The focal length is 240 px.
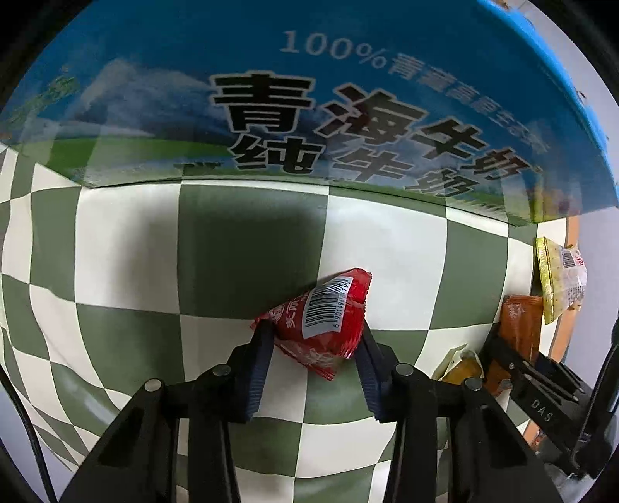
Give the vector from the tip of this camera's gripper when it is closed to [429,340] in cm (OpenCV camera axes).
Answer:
(8.5, 2.0, 1.7)

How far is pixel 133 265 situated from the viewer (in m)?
0.110

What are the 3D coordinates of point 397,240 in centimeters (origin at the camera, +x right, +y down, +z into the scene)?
(5.1, -1.3, 13.2)

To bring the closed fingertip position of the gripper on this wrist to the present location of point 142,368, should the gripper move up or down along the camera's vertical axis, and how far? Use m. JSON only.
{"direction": "down", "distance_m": 0.037}

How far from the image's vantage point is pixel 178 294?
11.9cm

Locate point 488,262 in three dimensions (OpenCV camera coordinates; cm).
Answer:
(13.9, 0.0, 14.7)

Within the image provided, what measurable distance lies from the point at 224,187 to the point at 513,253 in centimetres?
23.1

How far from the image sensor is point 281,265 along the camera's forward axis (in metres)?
0.125

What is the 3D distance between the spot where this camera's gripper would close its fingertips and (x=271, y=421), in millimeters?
80

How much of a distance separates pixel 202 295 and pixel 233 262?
0.026 meters

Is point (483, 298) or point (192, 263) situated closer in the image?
point (192, 263)

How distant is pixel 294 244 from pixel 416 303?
86 millimetres

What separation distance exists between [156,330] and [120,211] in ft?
0.246

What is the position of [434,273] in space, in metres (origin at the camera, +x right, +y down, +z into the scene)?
(0.081, 0.007, 0.139)

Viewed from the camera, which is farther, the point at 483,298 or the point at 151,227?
the point at 483,298

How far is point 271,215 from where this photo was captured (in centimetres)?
12.1

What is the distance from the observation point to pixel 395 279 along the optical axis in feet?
0.443

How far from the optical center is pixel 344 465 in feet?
0.484

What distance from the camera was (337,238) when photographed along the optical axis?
0.126 meters

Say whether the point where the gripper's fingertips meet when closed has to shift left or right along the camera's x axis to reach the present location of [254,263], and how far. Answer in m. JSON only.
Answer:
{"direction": "left", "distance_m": 0.029}

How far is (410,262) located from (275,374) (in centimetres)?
10.8

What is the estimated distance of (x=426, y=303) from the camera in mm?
142

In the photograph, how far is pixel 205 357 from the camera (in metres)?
0.126

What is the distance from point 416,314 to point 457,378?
0.267ft
